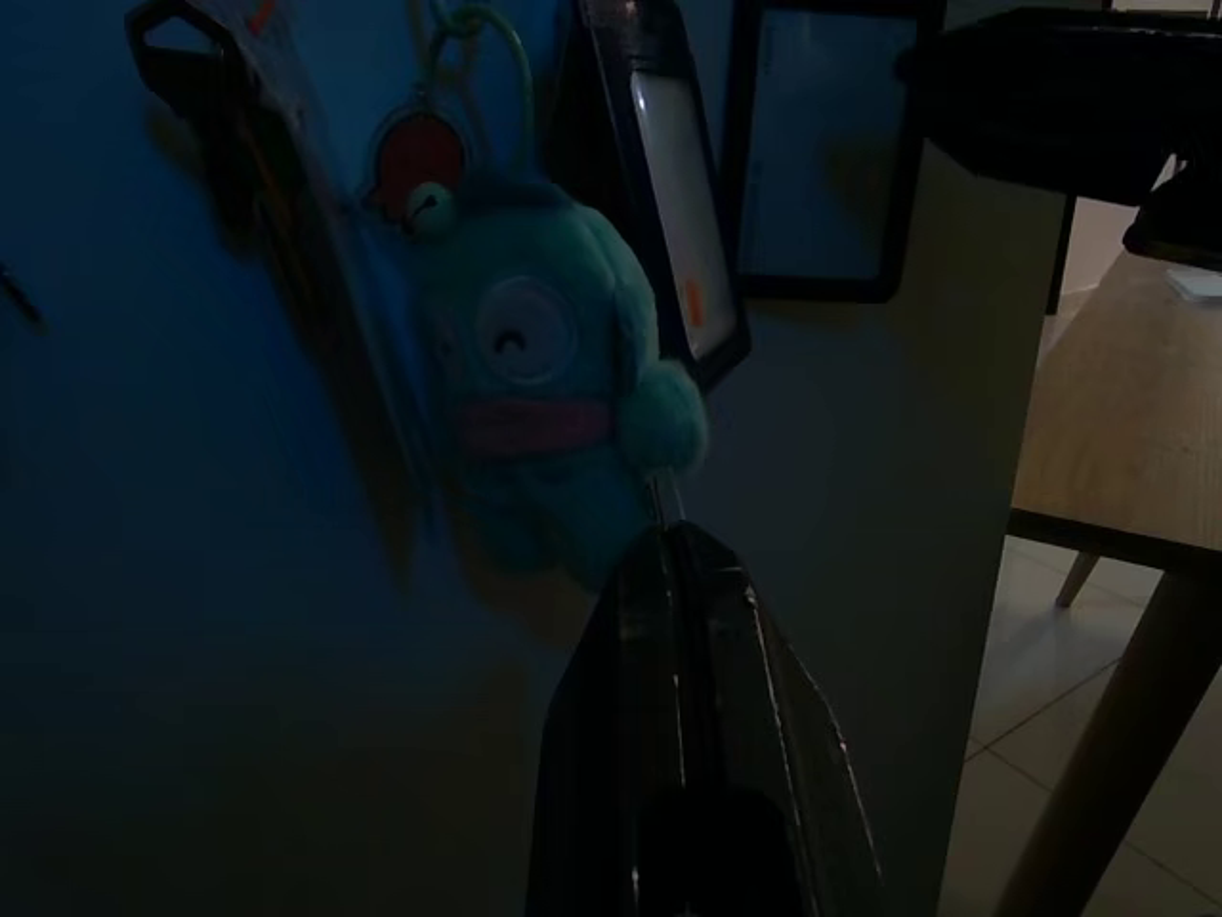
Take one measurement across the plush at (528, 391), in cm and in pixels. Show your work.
Physical span: about 5.7 cm
Edges: (444, 430), (657, 333)
Apparent span = sqrt((657 - 444)^2 + (430 - 333)^2) = 234 px
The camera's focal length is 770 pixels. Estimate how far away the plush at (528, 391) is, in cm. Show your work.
Depth = focal length * physical span / apparent span = 770 * 5.7 / 234 = 18.8 cm
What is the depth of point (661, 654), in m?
0.080
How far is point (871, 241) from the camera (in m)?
0.261
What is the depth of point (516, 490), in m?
0.184
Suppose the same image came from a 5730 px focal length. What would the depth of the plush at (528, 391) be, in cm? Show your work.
Depth = focal length * physical span / apparent span = 5730 * 5.7 / 234 = 139.6 cm
